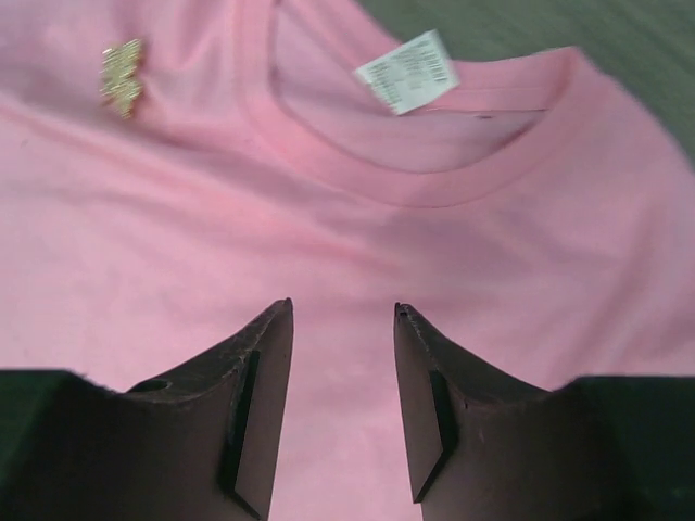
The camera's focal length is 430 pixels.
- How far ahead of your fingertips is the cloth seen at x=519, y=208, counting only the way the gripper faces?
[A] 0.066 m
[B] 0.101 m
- [A]
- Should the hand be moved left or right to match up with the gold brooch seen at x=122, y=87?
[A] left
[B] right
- [A]
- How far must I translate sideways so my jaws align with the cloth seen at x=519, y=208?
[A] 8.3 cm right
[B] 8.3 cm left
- [A]
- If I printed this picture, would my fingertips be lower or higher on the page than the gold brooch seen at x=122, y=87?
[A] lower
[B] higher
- [A]
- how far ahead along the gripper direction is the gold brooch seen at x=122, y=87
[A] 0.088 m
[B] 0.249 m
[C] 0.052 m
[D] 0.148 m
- [D]
